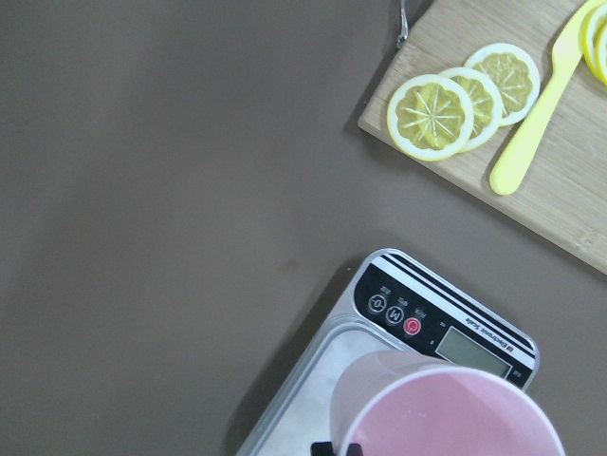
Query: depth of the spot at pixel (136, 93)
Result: 0.303m
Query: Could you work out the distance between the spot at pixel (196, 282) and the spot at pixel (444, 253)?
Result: 0.179m
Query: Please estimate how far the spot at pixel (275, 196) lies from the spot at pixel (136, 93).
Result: 0.118m
